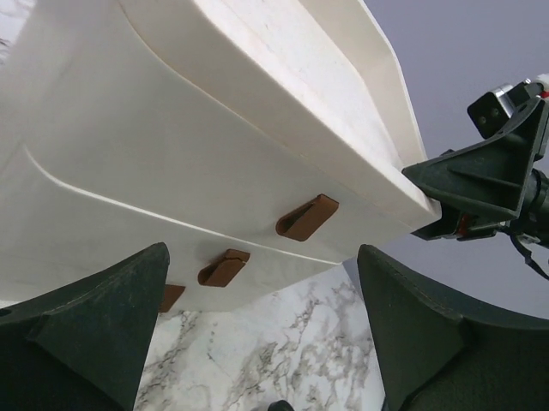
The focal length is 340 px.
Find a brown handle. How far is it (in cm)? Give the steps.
Pixel: (300, 223)
Endpoints: (285, 237), (327, 197)
Span in pixels = √((327 − 285)² + (237 − 197)²) = 58 px
True span ≈ 3.6 cm
Distance from the camera = focal length × true span ÷ span in pixels = 340 × 3.6 ÷ 58 = 21.1 cm
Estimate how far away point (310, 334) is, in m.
0.491
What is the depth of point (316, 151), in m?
0.158
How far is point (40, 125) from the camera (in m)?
0.123
